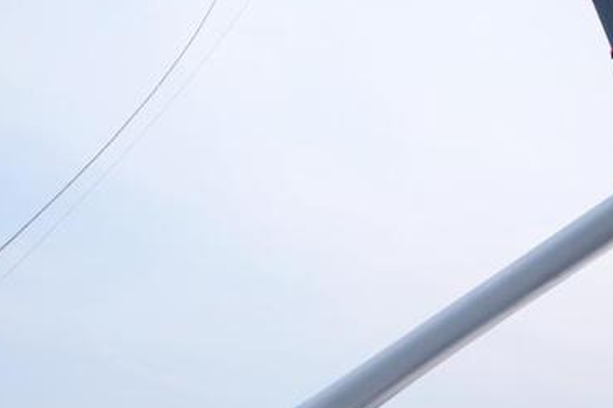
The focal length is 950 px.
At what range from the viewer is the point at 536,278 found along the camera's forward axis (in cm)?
855

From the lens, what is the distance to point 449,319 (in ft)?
30.3

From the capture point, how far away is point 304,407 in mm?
10283

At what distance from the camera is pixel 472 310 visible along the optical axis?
9051 mm

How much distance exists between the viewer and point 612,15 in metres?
14.1

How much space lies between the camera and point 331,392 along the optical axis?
33.1 ft

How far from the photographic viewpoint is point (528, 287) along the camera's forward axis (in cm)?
865
